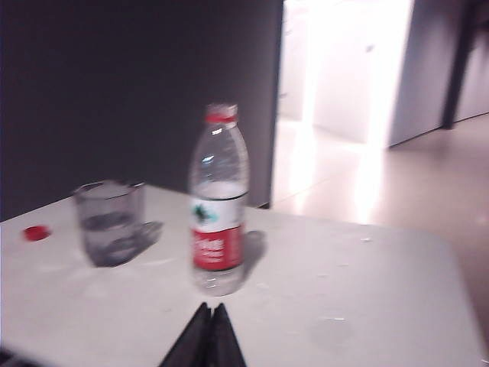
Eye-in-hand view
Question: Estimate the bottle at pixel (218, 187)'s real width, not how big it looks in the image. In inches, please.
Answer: 2.4 inches

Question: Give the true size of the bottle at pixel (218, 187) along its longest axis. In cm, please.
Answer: 23.0 centimetres

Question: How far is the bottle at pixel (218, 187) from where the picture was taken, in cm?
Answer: 38.1 centimetres

